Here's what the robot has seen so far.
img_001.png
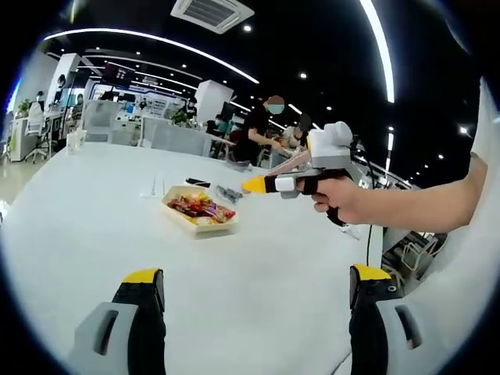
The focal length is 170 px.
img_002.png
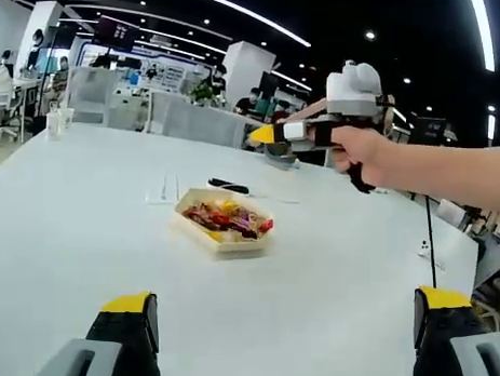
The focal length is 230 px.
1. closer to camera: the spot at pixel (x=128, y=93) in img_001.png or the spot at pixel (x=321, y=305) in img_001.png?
Between the spot at pixel (x=128, y=93) in img_001.png and the spot at pixel (x=321, y=305) in img_001.png, the one closer to the camera is the spot at pixel (x=321, y=305) in img_001.png.
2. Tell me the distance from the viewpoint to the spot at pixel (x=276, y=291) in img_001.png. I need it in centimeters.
Looking through the camera, the spot at pixel (x=276, y=291) in img_001.png is about 27.0cm away.
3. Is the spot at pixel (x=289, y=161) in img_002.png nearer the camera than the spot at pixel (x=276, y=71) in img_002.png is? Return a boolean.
true
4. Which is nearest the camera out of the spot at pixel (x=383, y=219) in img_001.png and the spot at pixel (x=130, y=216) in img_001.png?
From the camera's viewpoint, the closer of the spot at pixel (x=383, y=219) in img_001.png and the spot at pixel (x=130, y=216) in img_001.png is the spot at pixel (x=383, y=219) in img_001.png.
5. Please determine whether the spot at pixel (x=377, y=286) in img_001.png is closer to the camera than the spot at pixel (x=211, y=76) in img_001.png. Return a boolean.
true
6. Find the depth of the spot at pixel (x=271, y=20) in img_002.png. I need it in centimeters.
The camera sees the spot at pixel (x=271, y=20) in img_002.png at a depth of 329.9cm.
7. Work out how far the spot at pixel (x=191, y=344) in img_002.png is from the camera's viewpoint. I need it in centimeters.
From the lens, the spot at pixel (x=191, y=344) in img_002.png is about 20.8cm away.
